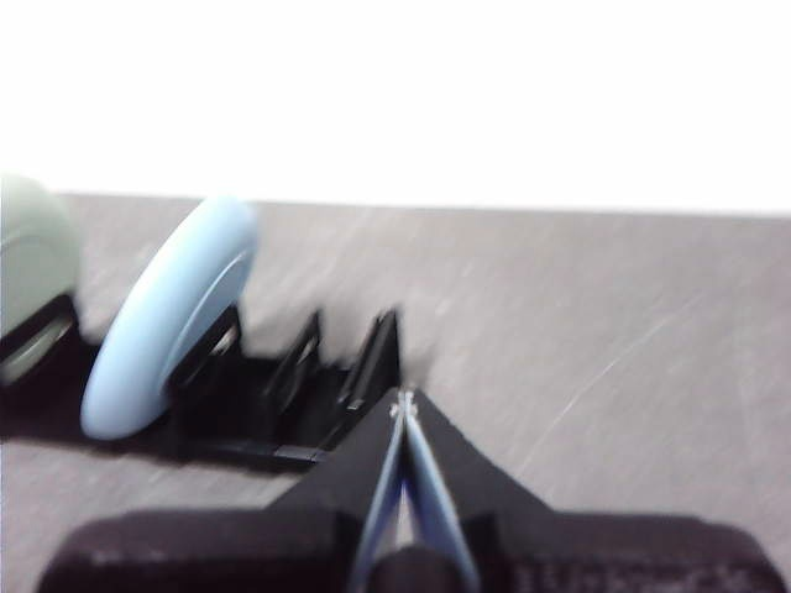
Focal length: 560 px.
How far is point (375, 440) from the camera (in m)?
0.100
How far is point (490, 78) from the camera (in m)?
0.723
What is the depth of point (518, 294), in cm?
59.4
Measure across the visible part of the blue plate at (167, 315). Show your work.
True span ≈ 18.3 cm
Edge pixels: (94, 437), (249, 206)
Apparent span = √((249 − 94)² + (437 − 206)²) = 278 px
